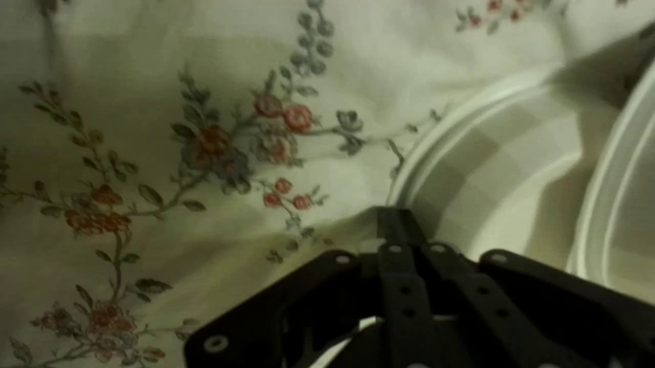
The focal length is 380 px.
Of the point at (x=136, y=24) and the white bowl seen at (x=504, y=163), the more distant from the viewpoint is the white bowl seen at (x=504, y=163).
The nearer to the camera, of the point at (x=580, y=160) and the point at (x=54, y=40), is the point at (x=54, y=40).
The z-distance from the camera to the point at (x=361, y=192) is 16.0 centimetres.
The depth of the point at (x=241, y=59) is 13.1 centimetres.
